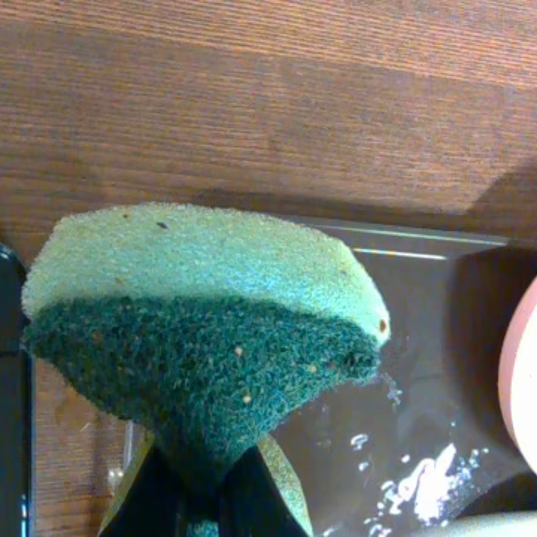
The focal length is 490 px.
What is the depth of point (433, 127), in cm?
29.4
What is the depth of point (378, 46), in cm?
28.2
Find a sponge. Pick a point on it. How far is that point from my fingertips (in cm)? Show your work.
Where the fingertips would meet: at (203, 440), depth ≈ 9.5 cm
Sponge: at (205, 311), depth ≈ 6.8 cm
Ahead = object depth - fingertip depth = 6.8 - 9.5 = -2.7 cm
Right of the fingertips ≈ 0.0 cm
Down from the fingertips ≈ -2.8 cm
Total distance = √(ahead² + right² + down²) = √((-2.7)² + 0.0² + (-2.8)²) = 3.9 cm
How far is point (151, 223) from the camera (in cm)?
7.7
